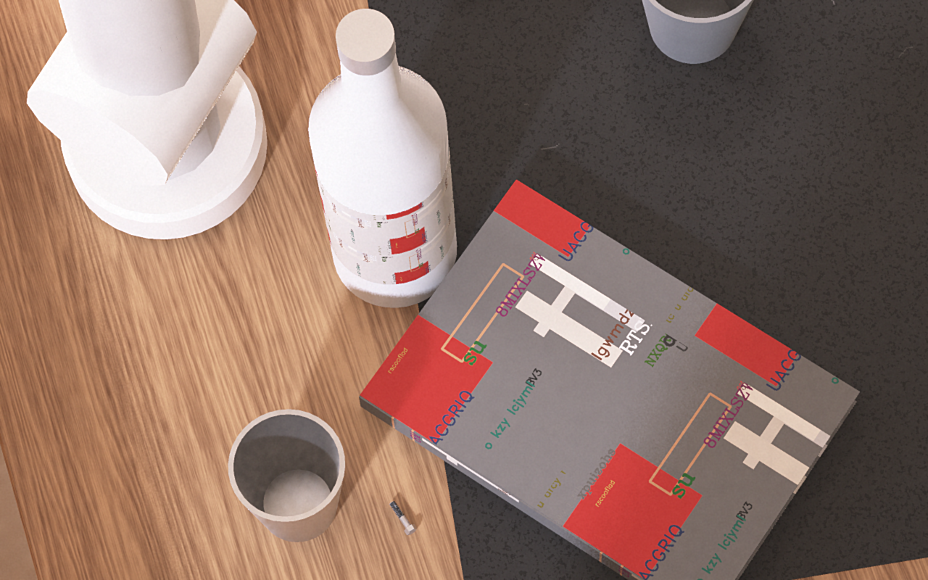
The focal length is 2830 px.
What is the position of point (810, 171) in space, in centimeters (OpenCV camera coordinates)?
(21.3, -7.3, 173.4)

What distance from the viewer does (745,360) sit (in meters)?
1.67

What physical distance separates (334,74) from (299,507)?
11.12 inches

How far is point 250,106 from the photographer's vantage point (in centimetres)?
172.2

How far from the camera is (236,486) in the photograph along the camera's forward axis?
159.1 cm

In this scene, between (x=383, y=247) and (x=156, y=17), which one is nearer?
(x=156, y=17)

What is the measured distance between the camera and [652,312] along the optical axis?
168.4cm

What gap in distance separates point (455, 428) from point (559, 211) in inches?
5.94

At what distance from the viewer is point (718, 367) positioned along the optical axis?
1.67 m

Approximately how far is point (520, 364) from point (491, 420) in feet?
0.13

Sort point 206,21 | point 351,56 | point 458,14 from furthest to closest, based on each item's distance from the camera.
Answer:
point 458,14 > point 206,21 > point 351,56

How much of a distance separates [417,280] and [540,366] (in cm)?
8.9

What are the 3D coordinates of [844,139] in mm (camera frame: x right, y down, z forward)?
(235, -93, 1741)

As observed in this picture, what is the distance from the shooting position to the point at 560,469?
5.419 feet

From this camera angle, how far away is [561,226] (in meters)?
1.71

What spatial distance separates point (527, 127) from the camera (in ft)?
5.74

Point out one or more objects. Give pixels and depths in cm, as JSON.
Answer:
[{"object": "bottle", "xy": [383, 170], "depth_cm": 152.6}, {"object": "bolt", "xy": [403, 519], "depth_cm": 165.9}]

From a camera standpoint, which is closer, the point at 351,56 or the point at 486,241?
the point at 351,56
